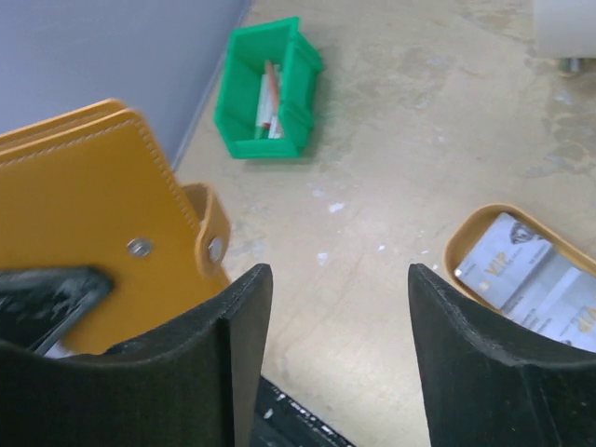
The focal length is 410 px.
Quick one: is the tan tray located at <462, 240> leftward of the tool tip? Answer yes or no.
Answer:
No
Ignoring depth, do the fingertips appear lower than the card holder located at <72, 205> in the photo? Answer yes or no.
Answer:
Yes
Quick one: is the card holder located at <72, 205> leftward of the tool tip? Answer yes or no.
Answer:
Yes
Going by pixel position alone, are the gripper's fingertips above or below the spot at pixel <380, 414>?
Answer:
Above
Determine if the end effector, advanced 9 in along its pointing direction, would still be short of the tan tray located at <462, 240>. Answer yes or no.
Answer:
No
